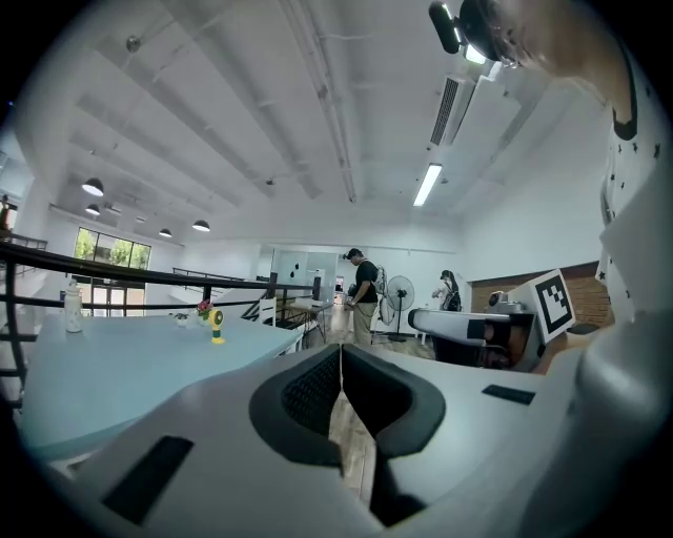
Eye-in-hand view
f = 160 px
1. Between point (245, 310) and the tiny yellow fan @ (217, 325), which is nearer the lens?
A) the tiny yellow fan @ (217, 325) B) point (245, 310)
A
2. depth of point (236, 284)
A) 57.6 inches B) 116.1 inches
A
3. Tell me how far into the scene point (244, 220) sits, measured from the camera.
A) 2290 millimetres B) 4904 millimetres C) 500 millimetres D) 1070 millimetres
B
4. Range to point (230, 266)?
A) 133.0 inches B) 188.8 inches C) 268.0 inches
B
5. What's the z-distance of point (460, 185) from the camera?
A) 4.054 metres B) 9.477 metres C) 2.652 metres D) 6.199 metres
C
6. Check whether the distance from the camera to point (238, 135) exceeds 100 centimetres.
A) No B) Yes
B
